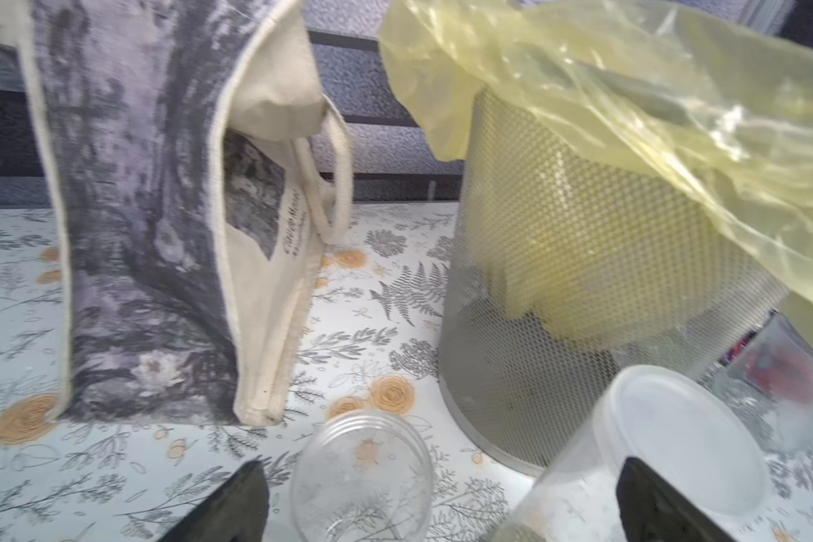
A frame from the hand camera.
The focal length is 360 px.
* **required TCP move to reach the lidless jar near x=362, y=497:** 2.1 in left, 6.4 in down, 3.9 in forward
* **distance, fingertips to the lidded jar near x=689, y=438:** 4.0 in
* **fingertip distance (the cloth tote near x=145, y=232):** 9.9 in
* **depth of the ribbed jar near x=788, y=391:** 11.6 in
* **lateral correction for the ribbed jar near x=788, y=391:** Right
